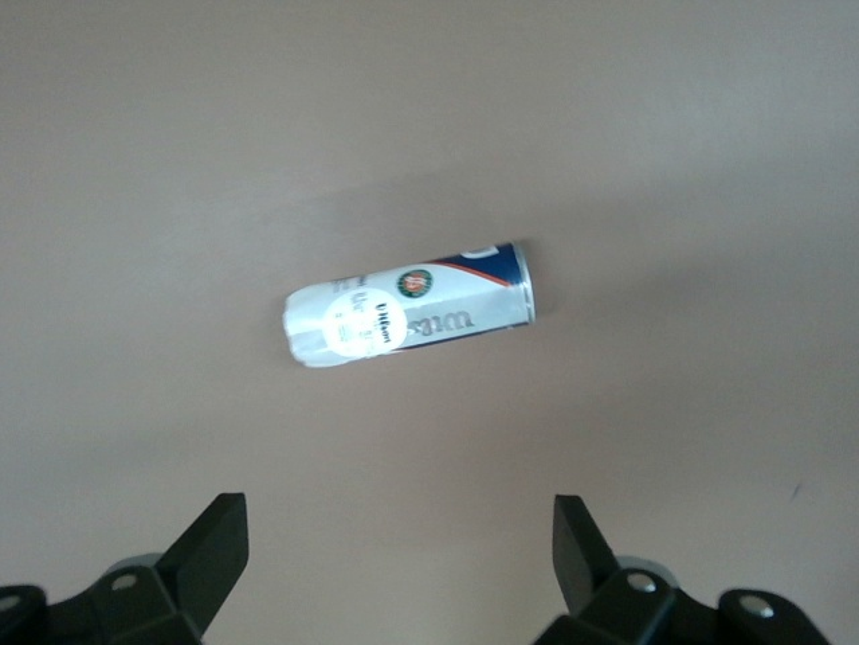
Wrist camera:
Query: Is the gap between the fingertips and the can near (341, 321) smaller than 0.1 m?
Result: No.
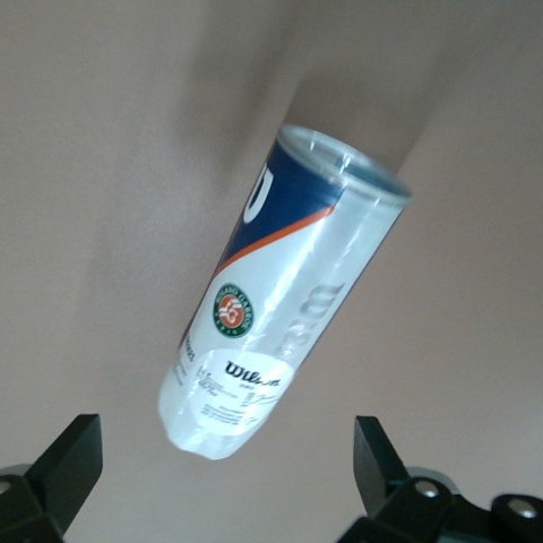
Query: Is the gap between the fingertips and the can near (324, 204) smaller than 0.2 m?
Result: Yes.
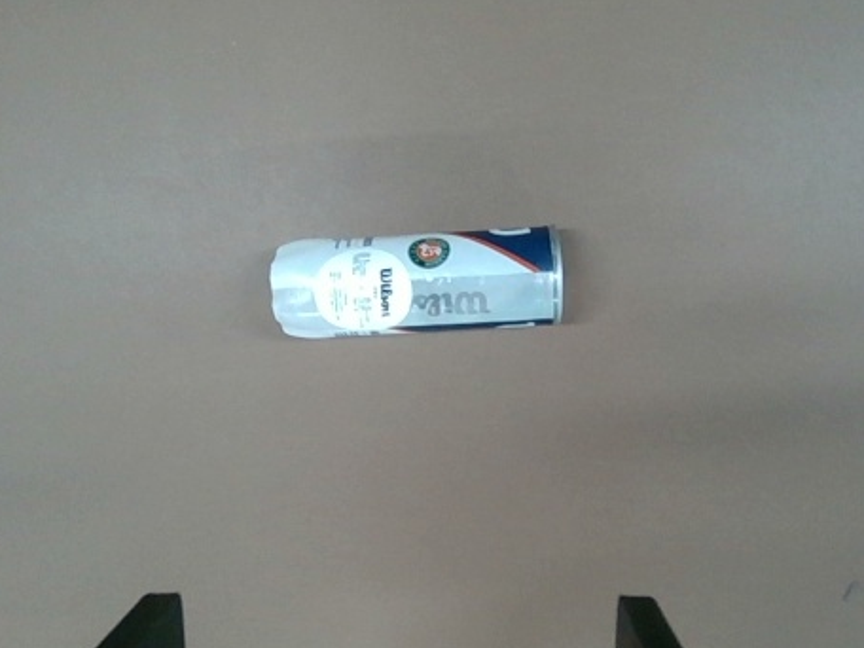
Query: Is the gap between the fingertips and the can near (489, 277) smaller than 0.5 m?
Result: Yes.
